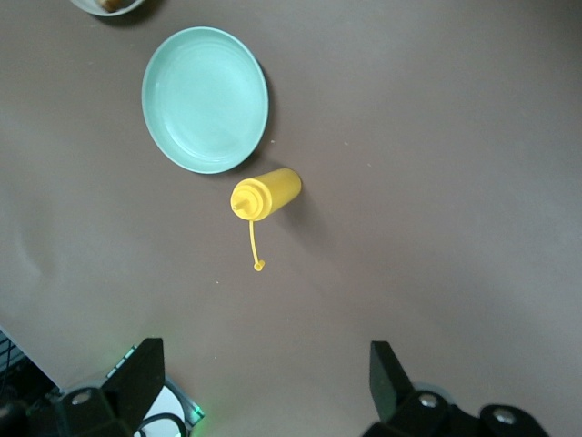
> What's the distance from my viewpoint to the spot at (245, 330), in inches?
23.9
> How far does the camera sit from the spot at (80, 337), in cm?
72.9
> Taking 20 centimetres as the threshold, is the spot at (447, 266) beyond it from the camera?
Yes.
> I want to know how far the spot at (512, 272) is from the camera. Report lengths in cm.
46.4
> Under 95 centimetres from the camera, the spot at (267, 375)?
Yes.
